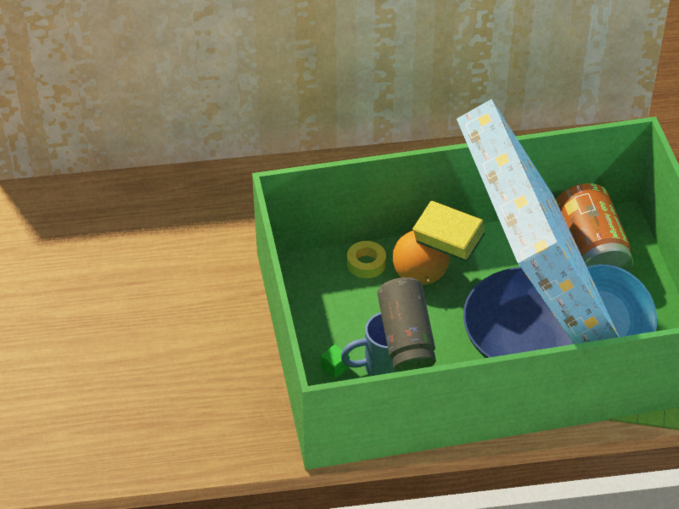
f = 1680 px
The sponge at (449, 231) has a depth from the camera of 2.38 meters.
Along the camera's viewing axis, the jar at (406, 324) is 2.24 meters out.
Of the spot at (552, 465) and the spot at (529, 324), the one with the larger depth is the spot at (552, 465).
Looking through the camera, the cube at (333, 361) is about 2.34 meters away.
